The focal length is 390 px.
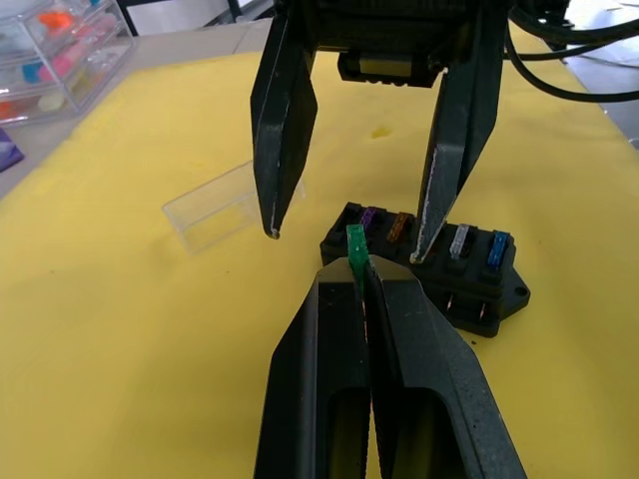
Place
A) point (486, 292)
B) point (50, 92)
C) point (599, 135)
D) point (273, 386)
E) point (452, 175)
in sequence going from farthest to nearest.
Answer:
point (50, 92) → point (599, 135) → point (486, 292) → point (452, 175) → point (273, 386)

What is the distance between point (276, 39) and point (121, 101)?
42.2 cm

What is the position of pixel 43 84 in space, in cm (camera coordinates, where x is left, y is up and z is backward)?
(33.9, 19.0, -47.4)

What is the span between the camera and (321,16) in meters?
0.133

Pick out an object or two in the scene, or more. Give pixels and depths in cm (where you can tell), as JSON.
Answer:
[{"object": "clear cover", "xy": [216, 207]}, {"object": "green fuse", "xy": [356, 252], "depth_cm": 9.4}]

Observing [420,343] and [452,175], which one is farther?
[452,175]

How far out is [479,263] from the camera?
184mm

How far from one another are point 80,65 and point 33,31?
0.071m

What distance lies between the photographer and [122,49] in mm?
610

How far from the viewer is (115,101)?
1.552ft

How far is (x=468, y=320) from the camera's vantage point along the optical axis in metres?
0.183

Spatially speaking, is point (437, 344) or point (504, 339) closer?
point (437, 344)

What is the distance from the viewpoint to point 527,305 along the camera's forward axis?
195mm

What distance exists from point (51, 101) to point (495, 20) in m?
0.551

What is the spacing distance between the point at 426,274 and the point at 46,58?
504mm

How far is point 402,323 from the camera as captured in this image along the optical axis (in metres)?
0.067

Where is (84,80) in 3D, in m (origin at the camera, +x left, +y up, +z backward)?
(0.309, 0.208, -0.507)

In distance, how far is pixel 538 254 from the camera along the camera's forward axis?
0.215 m
